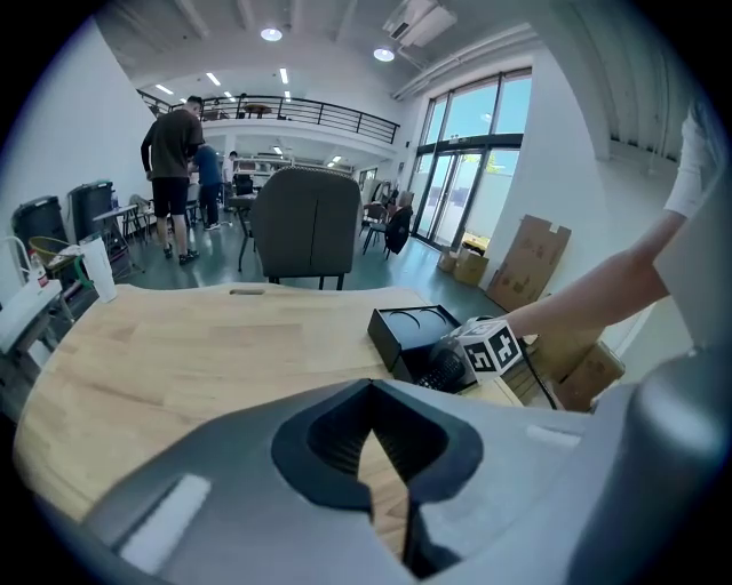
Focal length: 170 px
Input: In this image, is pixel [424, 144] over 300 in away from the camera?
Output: No.
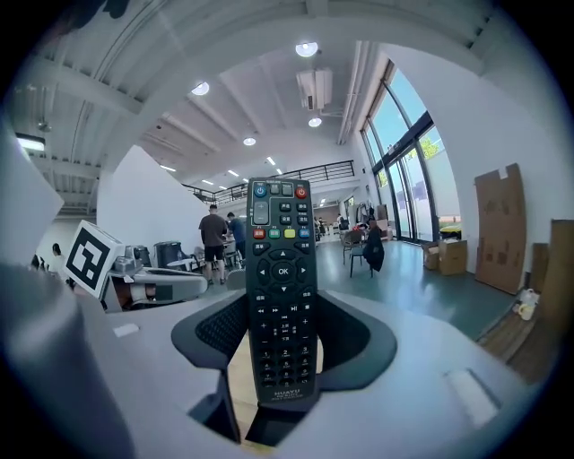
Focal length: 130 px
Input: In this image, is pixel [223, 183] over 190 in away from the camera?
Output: Yes.
